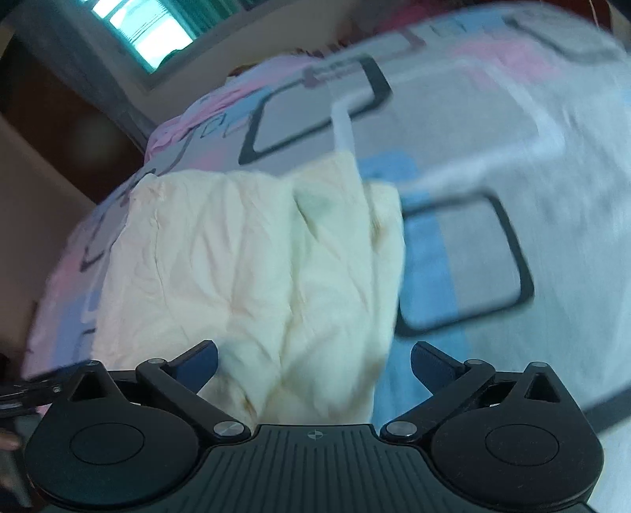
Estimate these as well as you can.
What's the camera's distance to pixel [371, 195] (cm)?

20.2 cm.

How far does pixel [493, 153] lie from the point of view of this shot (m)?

0.224 m.

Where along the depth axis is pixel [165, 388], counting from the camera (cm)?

7.2 cm.

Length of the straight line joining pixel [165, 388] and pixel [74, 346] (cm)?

55.4 cm.

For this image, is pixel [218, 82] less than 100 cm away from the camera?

No.

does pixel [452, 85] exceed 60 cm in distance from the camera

No.

